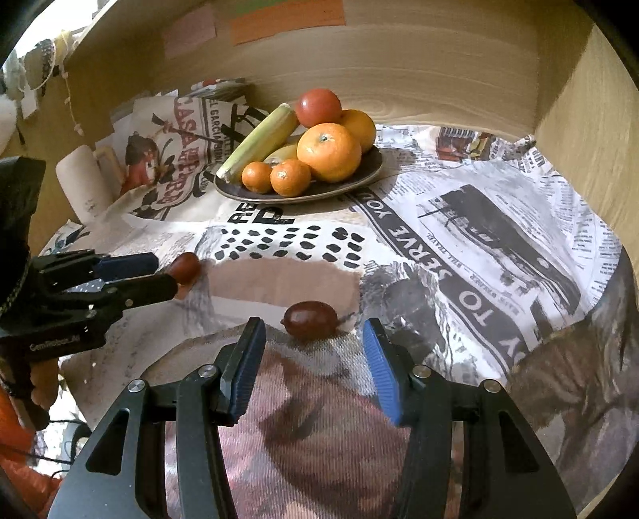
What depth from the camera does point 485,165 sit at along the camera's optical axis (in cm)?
27.6

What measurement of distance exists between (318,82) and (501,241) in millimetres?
361

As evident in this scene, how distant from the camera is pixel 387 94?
31.1cm

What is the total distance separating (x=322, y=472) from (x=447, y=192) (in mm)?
255

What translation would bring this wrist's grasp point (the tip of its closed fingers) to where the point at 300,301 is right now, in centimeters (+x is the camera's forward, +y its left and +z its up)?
(1.9, 0.8, 1.4)

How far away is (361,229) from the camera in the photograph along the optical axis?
0.631 ft

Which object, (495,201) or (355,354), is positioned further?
(495,201)

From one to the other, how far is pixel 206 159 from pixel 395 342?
1.285ft

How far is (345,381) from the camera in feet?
0.347

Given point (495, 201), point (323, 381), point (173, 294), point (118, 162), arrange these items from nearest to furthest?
point (323, 381) < point (173, 294) < point (495, 201) < point (118, 162)

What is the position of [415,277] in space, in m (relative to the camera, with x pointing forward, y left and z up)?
(0.151, -0.066, -0.008)

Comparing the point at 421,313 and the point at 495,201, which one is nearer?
the point at 421,313

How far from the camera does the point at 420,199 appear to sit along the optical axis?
0.216 metres

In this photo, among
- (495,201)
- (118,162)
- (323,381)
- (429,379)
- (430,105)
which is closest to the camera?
(429,379)

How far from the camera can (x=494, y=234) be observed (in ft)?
0.564

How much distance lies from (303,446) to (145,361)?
0.110 metres

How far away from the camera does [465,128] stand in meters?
0.298

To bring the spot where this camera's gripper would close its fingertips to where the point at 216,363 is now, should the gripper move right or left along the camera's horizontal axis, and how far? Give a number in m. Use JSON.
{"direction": "left", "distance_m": 0.038}

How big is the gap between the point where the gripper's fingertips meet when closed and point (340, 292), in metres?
0.032

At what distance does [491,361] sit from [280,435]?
0.346 feet

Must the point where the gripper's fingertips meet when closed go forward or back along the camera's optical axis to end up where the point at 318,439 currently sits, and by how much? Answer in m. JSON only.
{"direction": "back", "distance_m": 0.045}

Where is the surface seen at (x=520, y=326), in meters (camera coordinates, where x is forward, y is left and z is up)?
(0.101, -0.120, -0.036)

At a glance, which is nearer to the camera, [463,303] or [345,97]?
[463,303]

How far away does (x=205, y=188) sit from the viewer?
11.70 inches

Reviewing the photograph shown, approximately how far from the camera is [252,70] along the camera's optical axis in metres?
0.331

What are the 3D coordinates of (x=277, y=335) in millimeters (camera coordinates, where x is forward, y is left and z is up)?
(133, 20, -40)

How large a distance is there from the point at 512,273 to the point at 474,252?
36 mm
